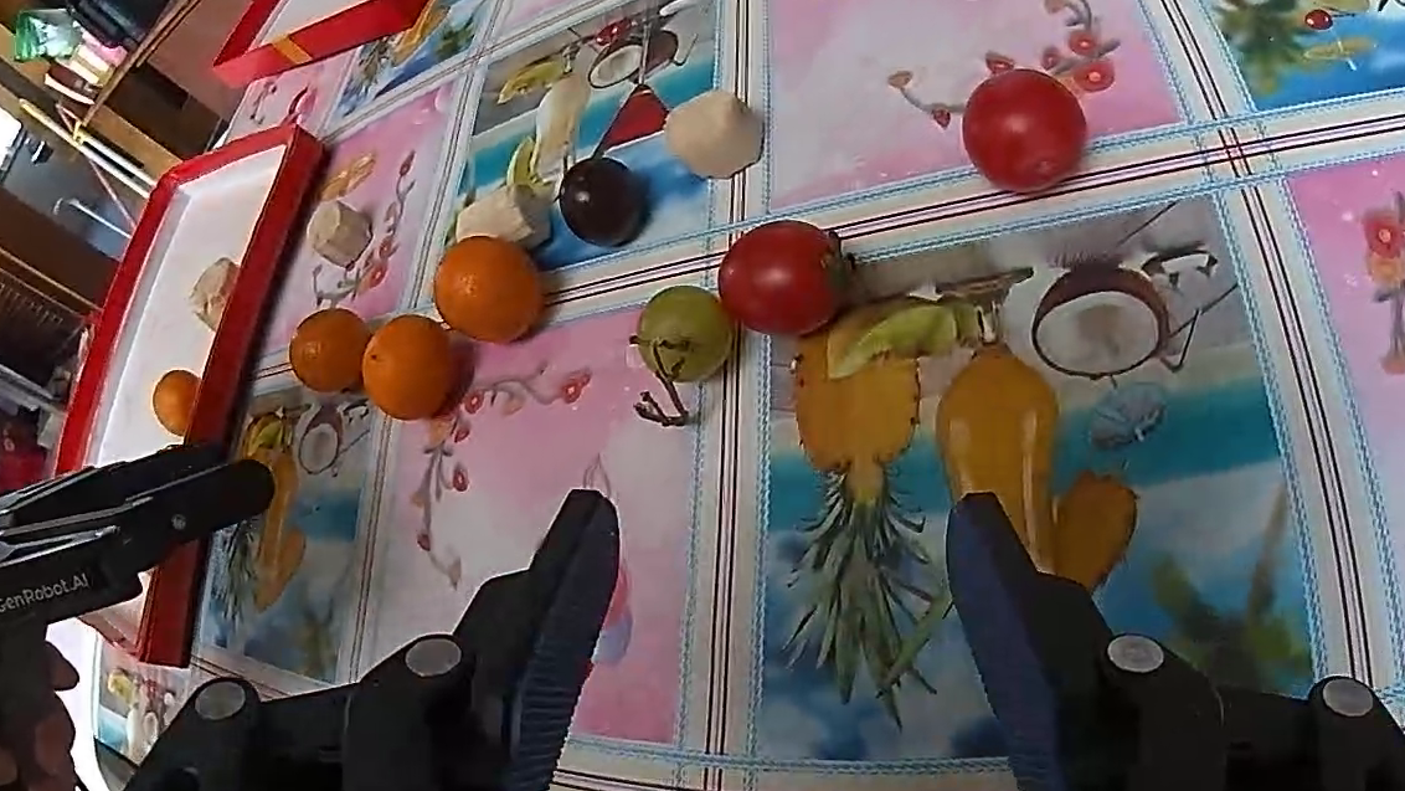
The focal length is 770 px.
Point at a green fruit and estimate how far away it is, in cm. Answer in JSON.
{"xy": [683, 333], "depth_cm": 19.2}
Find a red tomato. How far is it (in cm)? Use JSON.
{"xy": [783, 275], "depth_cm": 18.5}
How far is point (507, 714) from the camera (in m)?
0.069
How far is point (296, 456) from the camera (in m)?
0.279
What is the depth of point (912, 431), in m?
0.181
